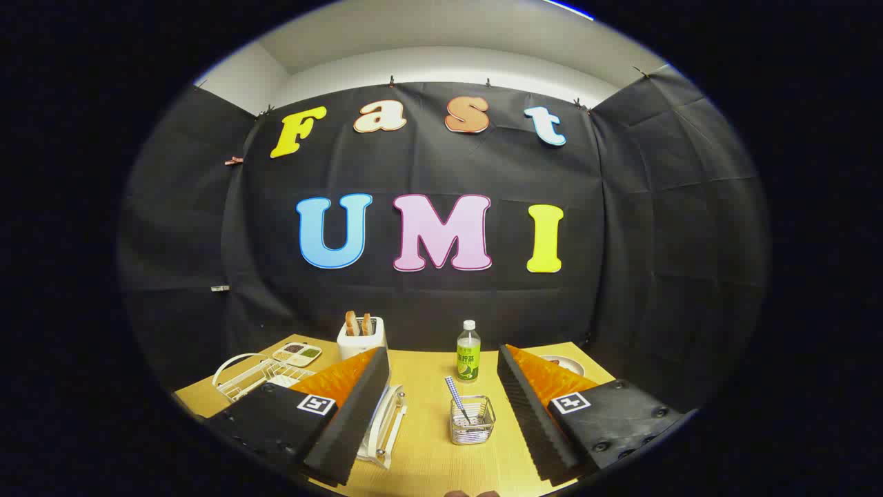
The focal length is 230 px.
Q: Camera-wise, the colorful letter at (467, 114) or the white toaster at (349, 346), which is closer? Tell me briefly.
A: The white toaster, it seems.
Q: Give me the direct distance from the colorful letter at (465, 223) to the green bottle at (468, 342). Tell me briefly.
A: ~45.8 cm
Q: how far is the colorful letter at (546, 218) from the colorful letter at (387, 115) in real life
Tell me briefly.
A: Close to 81.7 cm.
